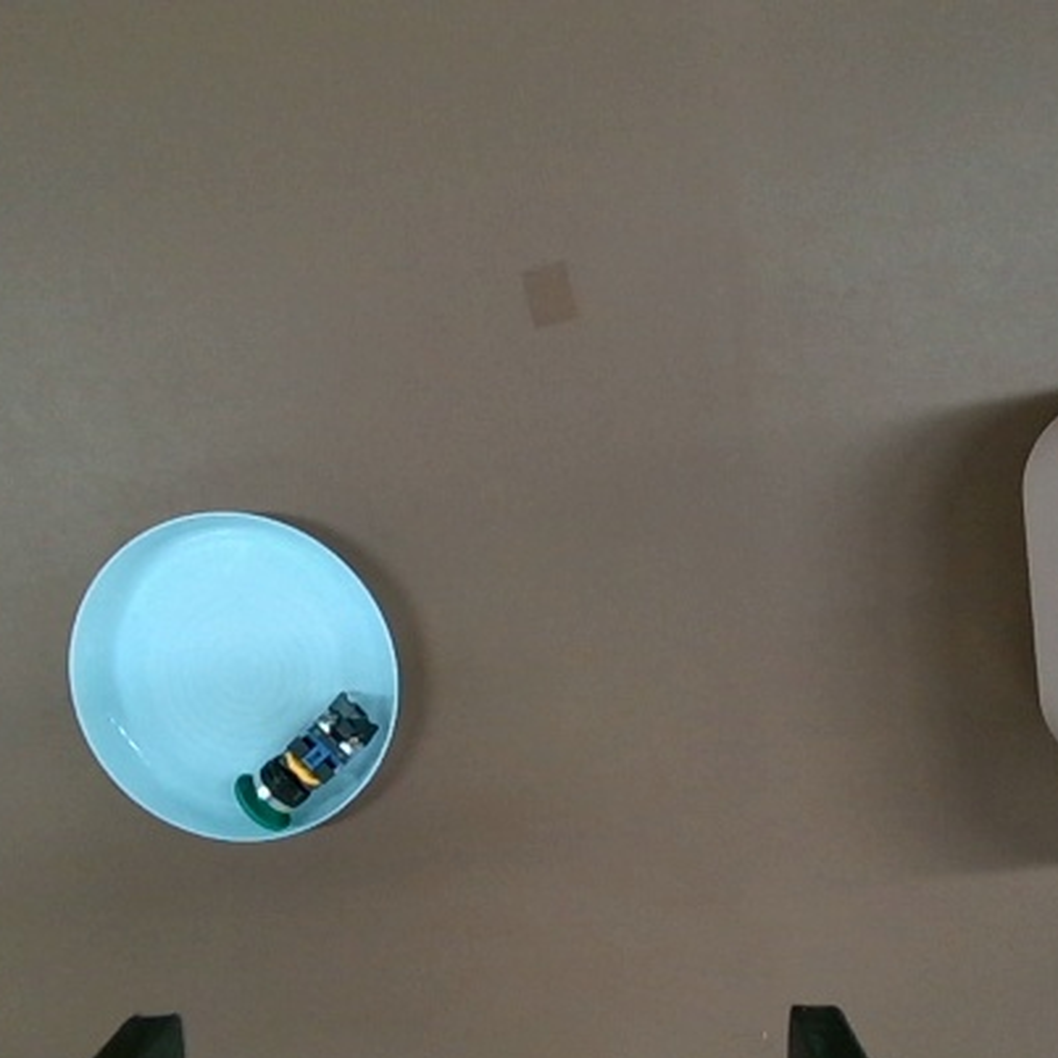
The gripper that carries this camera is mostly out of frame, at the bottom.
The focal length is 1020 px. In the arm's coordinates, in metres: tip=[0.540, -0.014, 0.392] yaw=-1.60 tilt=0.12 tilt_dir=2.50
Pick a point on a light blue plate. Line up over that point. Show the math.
Light blue plate: at (219, 632)
Where the gripper would land: (591, 618)
Gap right in the image ≈ -0.209 m
Gap up in the image ≈ -0.007 m
Image right, in the arm's axes = (cos(yaw), sin(yaw)) = (cos(-1.60), sin(-1.60)) = (-0.029, -1.000)
Image up, in the arm's axes = (-sin(yaw), cos(yaw)) = (1.000, -0.029)
Move = gap right × image right + gap up × image up = -0.209 × (-0.029, -1.000) + (-0.007) × (1.000, -0.029) = (-0.001, 0.209) m
Goal = tip + move = (0.540, -0.014) + (-0.001, 0.209) = (0.539, 0.195) m
Length of the move = √((-0.001)² + 0.209²) = 0.209 m
Lined up before the move (within 0.02 m)? 0.209 ≥ 0.02, so no
